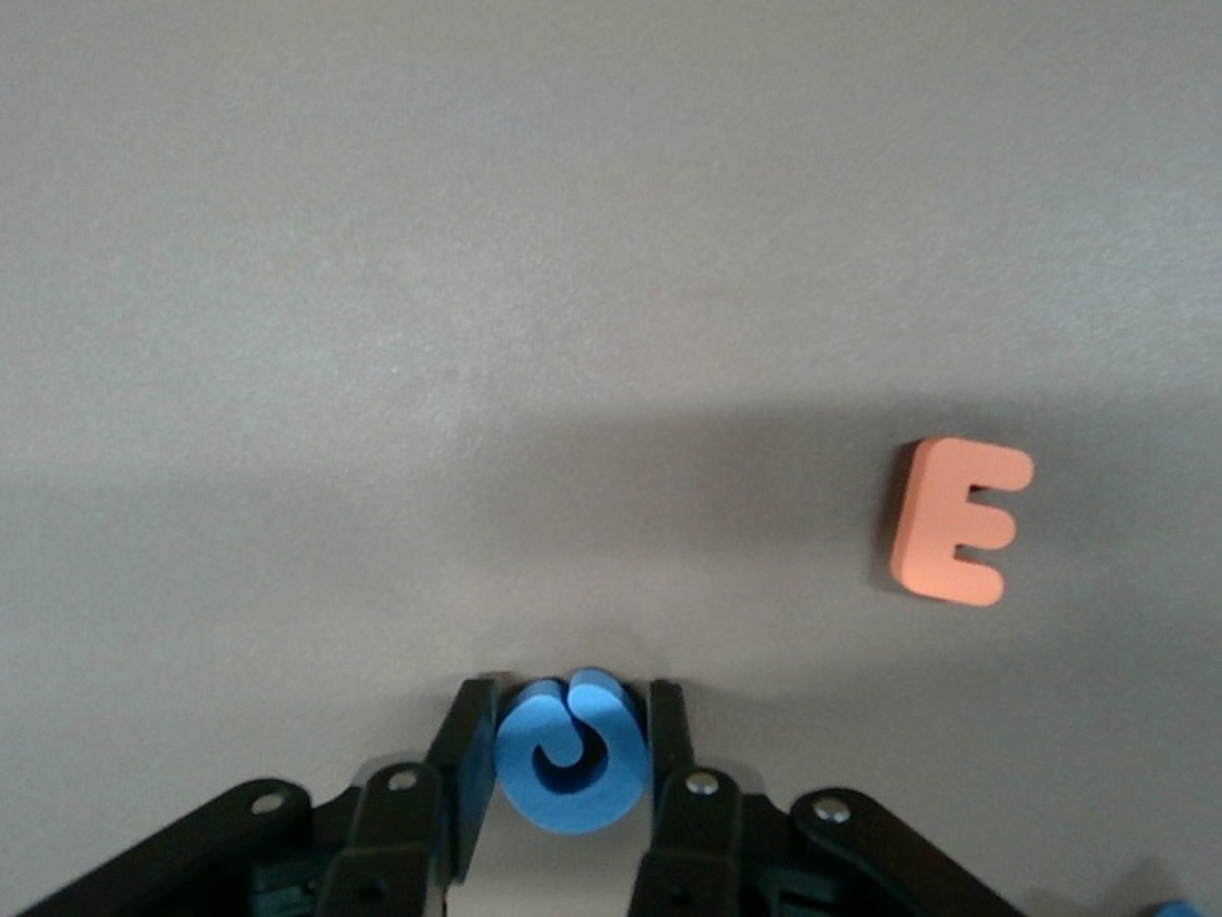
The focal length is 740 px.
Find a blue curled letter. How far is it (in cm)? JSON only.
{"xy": [569, 753], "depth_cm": 14.9}
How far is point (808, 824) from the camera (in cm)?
10.7
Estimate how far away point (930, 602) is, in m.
0.153
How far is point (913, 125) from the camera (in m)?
0.146
